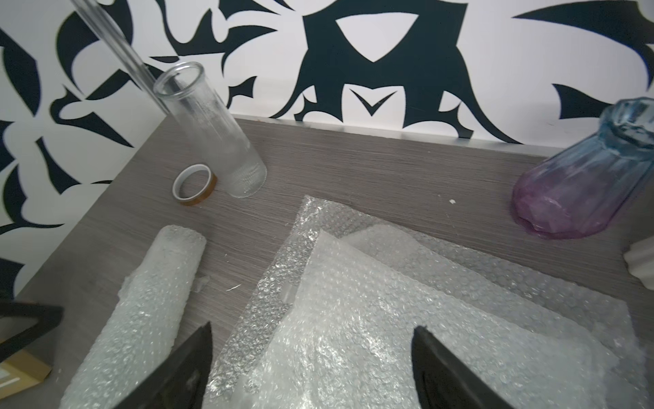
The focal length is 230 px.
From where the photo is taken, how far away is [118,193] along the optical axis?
52.7 centimetres

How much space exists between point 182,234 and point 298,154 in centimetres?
24.8

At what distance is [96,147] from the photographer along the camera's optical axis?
0.553m

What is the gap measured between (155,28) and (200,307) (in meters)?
0.536

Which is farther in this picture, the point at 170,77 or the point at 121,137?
the point at 121,137

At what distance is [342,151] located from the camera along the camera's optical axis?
445mm

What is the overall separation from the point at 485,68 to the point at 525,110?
0.096 metres

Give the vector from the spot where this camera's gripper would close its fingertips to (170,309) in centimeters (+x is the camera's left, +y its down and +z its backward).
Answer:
(19.3, 7.8, -20.9)

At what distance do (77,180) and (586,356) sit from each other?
898mm

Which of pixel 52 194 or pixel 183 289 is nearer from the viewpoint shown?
pixel 183 289

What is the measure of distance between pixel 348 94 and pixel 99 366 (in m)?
0.515

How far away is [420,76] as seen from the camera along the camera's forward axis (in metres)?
0.372

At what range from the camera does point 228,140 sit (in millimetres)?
346

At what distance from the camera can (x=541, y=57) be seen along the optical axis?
301mm

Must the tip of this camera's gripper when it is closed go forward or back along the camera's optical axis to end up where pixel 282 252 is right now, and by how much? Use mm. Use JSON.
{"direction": "forward", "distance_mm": 270}

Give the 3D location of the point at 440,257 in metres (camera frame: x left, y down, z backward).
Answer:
(-0.168, 0.065, -0.307)

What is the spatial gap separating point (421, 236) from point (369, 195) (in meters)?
0.101

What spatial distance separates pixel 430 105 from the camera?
40.4cm

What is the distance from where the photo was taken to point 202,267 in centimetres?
38.2

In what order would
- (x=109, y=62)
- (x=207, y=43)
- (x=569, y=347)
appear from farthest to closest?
(x=109, y=62), (x=207, y=43), (x=569, y=347)

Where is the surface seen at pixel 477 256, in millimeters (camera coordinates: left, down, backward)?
(-214, 62, -301)

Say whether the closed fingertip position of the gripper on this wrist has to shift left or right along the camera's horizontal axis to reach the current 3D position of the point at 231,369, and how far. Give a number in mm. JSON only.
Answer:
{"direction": "left", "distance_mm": 110}

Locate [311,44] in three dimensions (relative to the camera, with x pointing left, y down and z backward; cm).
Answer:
(0.7, -25.9, -39.3)

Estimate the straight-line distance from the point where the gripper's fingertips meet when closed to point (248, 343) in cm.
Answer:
26.6

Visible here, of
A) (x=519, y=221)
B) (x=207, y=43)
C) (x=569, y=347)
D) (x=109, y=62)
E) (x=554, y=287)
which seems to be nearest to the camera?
(x=569, y=347)

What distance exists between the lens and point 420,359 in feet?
0.281

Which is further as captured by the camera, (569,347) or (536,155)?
(536,155)
